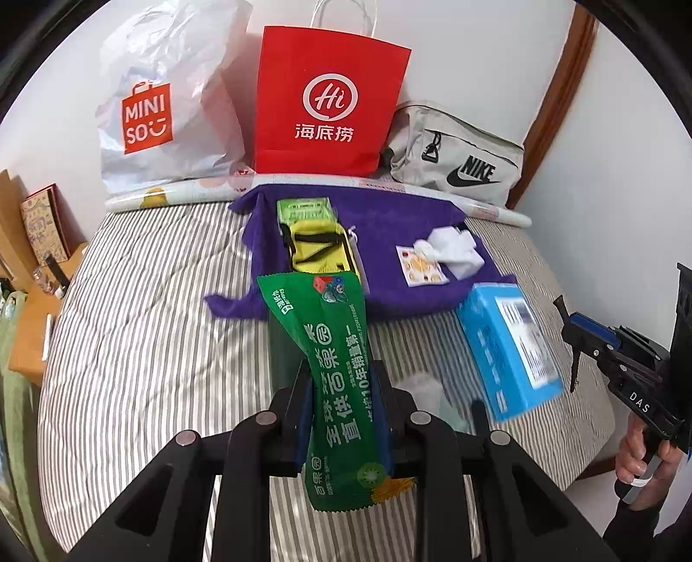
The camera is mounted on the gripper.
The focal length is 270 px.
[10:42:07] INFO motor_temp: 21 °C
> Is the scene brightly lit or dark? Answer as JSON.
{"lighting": "bright"}
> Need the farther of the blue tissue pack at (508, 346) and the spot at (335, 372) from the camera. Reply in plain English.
I think the blue tissue pack.
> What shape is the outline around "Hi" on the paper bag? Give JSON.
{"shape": "circle"}
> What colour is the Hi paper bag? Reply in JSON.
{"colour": "red"}
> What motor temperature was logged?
The logged motor temperature was 21 °C.
